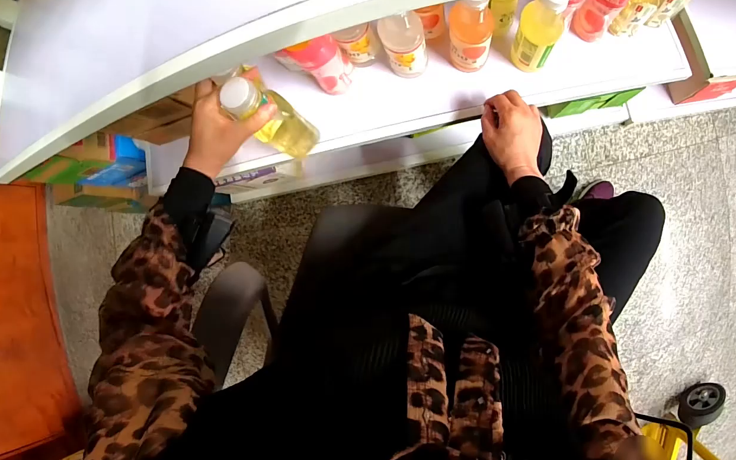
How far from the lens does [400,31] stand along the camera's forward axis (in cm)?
42.3

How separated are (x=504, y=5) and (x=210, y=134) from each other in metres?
0.46

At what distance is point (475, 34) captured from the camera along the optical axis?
42.8cm

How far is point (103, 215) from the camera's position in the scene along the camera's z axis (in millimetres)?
1301

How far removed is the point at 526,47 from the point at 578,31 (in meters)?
0.16

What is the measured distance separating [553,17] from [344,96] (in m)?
0.35

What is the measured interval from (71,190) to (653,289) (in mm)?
1771

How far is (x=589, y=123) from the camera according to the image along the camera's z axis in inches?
34.45

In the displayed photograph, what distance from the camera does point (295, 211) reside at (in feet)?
3.50

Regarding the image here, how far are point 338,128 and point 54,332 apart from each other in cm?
197.2

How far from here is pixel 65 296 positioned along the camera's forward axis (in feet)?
4.57

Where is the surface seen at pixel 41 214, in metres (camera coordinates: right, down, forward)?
(-1.664, -0.025, 1.320)

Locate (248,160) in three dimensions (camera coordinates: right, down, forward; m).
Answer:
(-0.211, -0.122, 0.613)

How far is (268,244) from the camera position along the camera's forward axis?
3.571 feet

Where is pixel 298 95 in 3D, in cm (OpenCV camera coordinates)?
(-11.2, -22.2, 56.6)

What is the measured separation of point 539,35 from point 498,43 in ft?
0.42

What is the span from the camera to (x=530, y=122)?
0.45 meters

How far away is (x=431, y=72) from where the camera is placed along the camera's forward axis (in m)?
0.55
